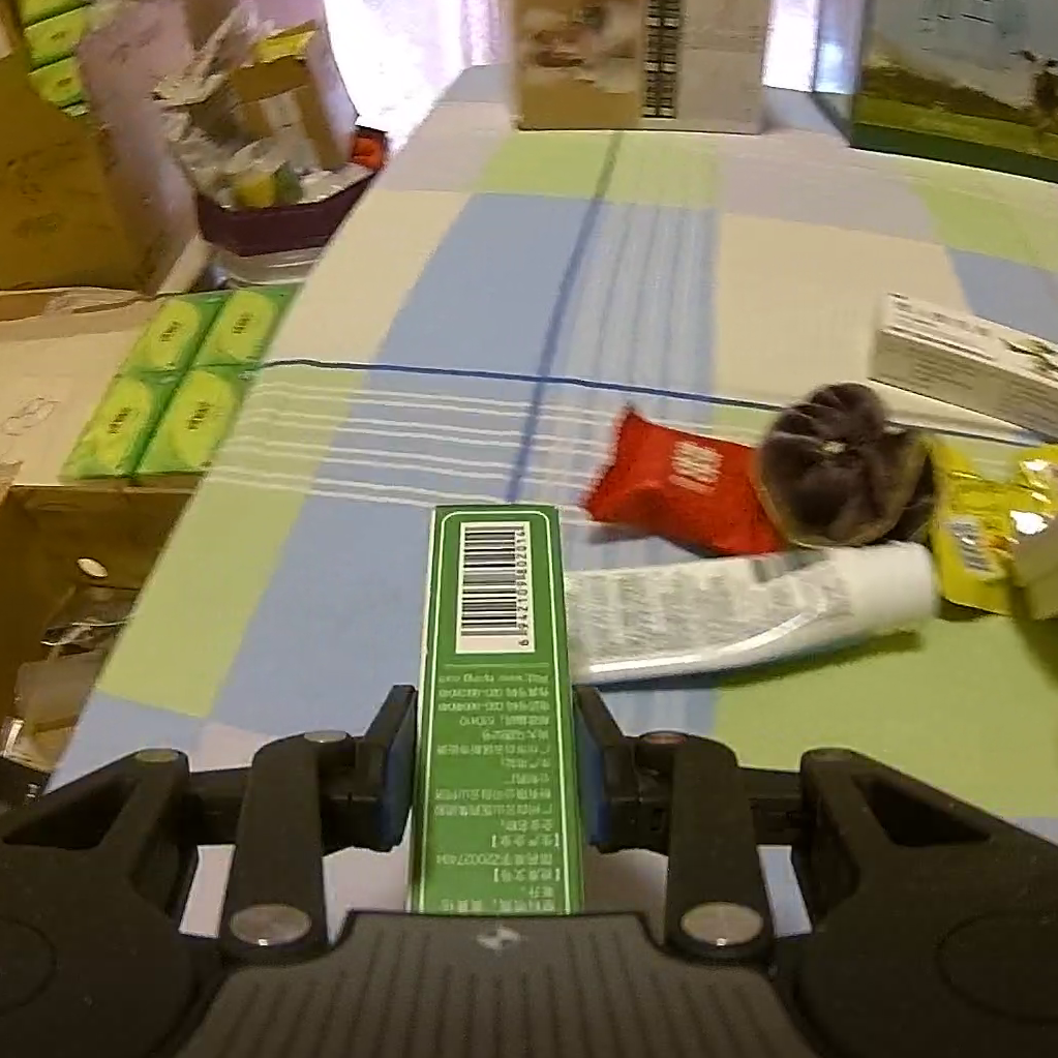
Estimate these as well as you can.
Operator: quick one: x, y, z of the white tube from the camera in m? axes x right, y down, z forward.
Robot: (0.060, 0.029, 0.226)
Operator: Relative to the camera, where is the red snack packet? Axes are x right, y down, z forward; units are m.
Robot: (0.057, -0.011, 0.247)
